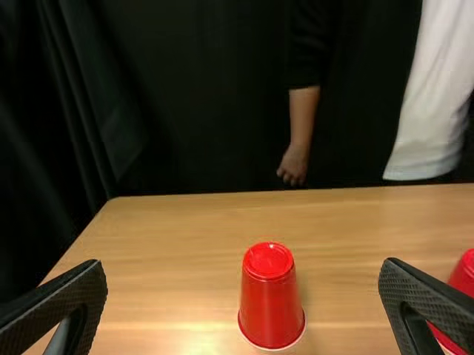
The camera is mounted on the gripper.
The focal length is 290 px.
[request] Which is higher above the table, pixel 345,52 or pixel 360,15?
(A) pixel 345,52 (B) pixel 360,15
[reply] B
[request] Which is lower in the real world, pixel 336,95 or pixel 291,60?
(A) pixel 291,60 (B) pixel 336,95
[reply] B
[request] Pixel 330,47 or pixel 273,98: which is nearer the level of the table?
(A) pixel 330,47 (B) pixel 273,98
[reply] B
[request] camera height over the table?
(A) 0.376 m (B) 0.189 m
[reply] A
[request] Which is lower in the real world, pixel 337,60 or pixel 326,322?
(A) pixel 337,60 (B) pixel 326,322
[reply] B
